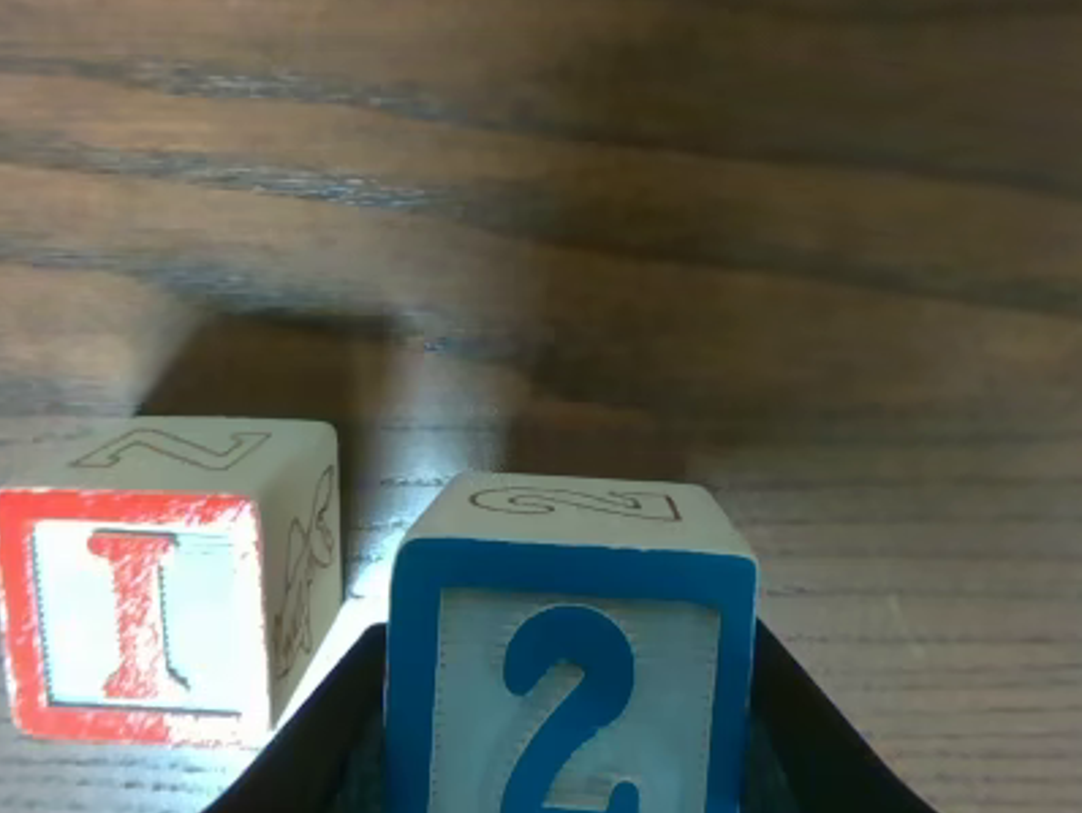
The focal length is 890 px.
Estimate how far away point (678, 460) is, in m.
0.121
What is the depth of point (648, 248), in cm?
11.5
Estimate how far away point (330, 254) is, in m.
0.117
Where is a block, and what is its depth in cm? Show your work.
Pixel: (574, 583)
Edge pixels: (390, 664), (749, 675)
Size in pixels = sqrt((749 - 390)^2 + (675 - 664)^2) = 359 px
True size: about 3.0 cm
Distance from the camera = focal length * true size / size in pixels = 890 * 3.0 / 359 = 7.4 cm
